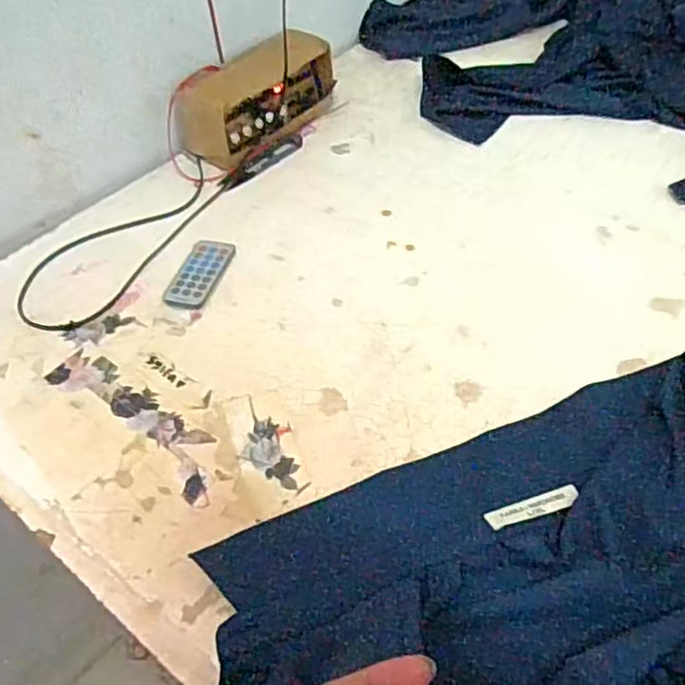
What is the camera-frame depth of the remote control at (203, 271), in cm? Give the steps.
Edges: (220, 242), (178, 308)
Real span across the view ≈ 7.3 cm
Apparent span = √((220 − 178)² + (308 − 242)²) = 78 px
Focal length ≈ 650 px
Depth = focal length × real span / apparent span = 650 × 7.3 / 78 = 60.8 cm
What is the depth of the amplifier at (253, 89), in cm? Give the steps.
Edges: (178, 143), (331, 52)
Real span across the view ≈ 20.4 cm
Apparent span = √((331 − 178)² + (143 − 52)²) = 178 px
Depth = focal length × real span / apparent span = 650 × 20.4 / 178 = 74.5 cm
